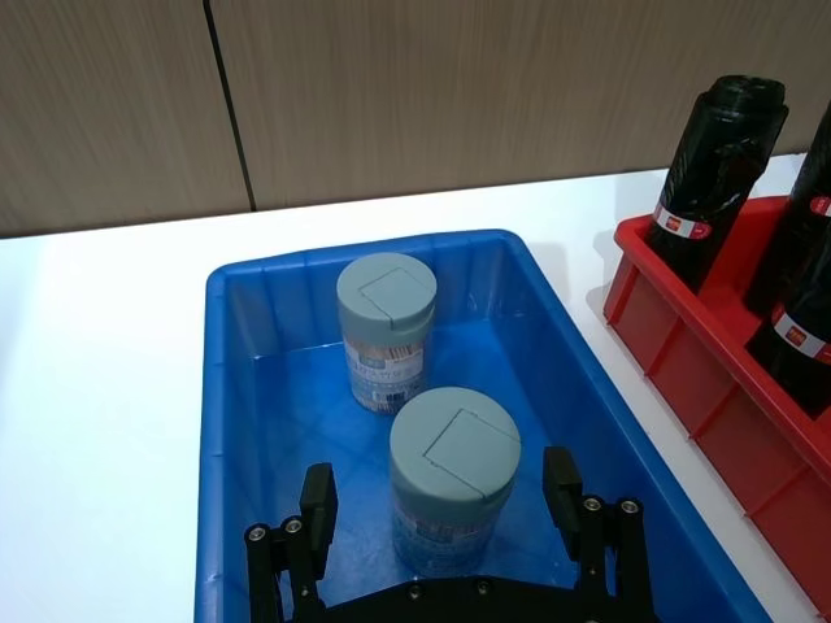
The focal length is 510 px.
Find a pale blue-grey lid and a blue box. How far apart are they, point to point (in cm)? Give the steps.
Pale blue-grey lid: pixel (455, 441), depth ~ 18.3 cm
Blue box: pixel (281, 412), depth ~ 28.2 cm
Gap across the image ~ 8.9 cm
Depth gap = 28.2 - 18.3 = 9.9 cm
Distance = sqrt(gap across the image**2 + depth gap**2) = sqrt(8.9**2 + 9.9**2) = 13.3 cm
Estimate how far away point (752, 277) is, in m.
0.355
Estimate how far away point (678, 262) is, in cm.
29.1
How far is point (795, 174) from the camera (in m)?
0.514
